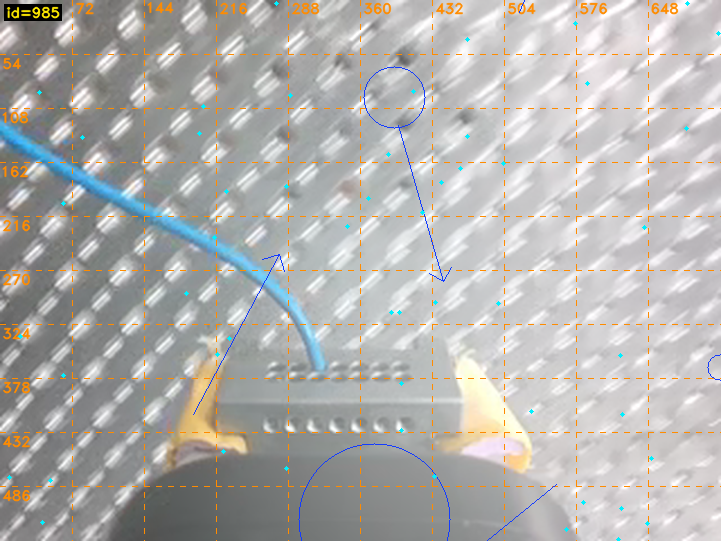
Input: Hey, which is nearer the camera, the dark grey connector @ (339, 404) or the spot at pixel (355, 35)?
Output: The dark grey connector @ (339, 404)
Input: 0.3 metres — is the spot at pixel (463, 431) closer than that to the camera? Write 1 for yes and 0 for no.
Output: 1
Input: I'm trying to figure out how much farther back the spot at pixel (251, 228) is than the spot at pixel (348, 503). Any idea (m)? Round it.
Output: 0.16 metres
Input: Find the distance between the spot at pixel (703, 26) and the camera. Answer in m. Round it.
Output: 0.22 metres
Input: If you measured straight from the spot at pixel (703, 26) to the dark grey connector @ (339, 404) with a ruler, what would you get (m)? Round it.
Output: 0.18 metres
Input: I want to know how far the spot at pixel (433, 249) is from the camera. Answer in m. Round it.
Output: 0.24 metres
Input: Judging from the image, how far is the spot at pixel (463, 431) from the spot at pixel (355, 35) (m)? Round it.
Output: 0.14 metres
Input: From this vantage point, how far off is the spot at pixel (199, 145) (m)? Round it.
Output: 0.23 metres
